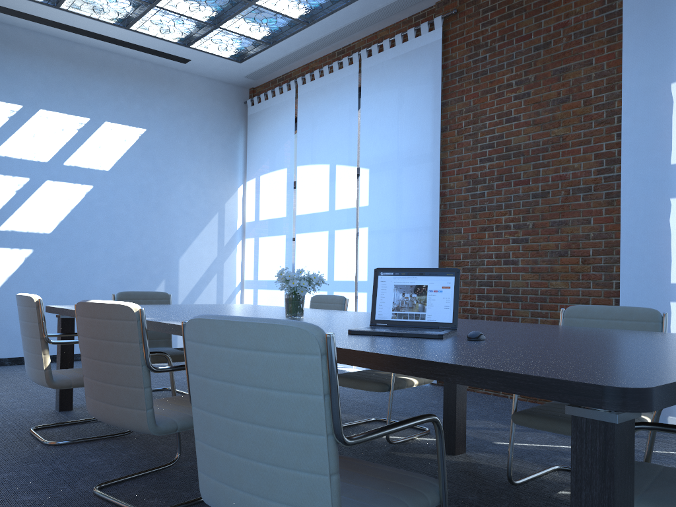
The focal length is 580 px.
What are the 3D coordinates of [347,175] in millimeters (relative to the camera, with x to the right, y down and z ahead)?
(115, -1216, 7047)

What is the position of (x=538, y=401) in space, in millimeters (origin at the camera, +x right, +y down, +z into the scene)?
(1759, 1096, 5136)

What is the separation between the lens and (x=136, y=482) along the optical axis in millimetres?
2933

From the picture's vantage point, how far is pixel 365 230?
6.78 m

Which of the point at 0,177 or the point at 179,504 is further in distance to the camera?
the point at 0,177

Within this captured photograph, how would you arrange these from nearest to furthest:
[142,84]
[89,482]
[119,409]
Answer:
[119,409] → [89,482] → [142,84]

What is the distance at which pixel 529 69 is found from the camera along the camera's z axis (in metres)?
5.28

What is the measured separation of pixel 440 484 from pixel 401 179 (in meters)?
4.92

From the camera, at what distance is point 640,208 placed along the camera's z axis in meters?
4.44

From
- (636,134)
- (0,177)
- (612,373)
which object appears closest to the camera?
(612,373)

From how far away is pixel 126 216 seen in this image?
25.4 ft

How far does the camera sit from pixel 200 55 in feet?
25.3

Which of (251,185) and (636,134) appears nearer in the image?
(636,134)

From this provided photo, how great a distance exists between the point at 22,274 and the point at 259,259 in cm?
304

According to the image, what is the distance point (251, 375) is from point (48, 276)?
658 centimetres

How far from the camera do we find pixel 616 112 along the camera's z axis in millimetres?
4674

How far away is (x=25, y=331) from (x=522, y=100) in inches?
175

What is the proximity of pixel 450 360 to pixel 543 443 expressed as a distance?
262cm

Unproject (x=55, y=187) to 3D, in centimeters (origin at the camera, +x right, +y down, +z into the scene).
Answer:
(-348, -110, 719)

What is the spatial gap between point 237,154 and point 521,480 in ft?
22.8

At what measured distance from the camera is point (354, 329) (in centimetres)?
237

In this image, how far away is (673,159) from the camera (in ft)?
14.0

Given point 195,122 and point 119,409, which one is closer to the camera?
point 119,409
